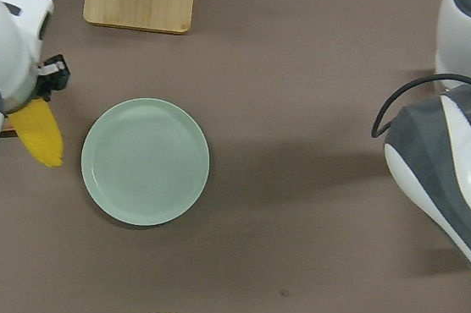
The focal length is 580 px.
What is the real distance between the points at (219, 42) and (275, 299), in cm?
38.7
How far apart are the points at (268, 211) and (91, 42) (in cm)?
36.4
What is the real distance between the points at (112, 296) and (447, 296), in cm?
48.6
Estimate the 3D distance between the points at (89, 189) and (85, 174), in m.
0.023
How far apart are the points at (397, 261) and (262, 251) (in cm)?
19.7
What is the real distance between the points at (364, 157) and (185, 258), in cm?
30.1
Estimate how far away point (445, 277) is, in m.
0.839
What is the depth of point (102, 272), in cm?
84.0
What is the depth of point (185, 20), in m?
0.862
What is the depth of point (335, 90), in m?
0.864
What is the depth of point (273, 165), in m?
0.851
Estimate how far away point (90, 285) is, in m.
0.839
